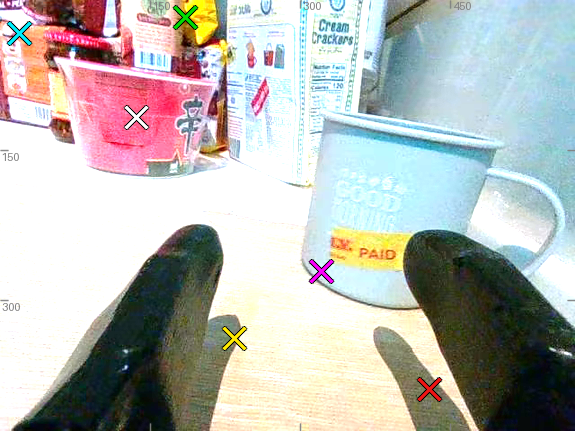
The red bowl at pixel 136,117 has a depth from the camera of 278 mm.
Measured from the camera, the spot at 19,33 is 390 mm away.
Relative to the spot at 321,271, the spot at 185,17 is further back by 213 mm.
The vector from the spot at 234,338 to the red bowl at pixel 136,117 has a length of 211 mm.
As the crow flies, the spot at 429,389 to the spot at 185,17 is 409 mm.
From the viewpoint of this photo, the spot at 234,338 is 133 mm away.
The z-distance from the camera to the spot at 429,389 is 124 mm.
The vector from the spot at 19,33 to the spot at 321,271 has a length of 433 mm.
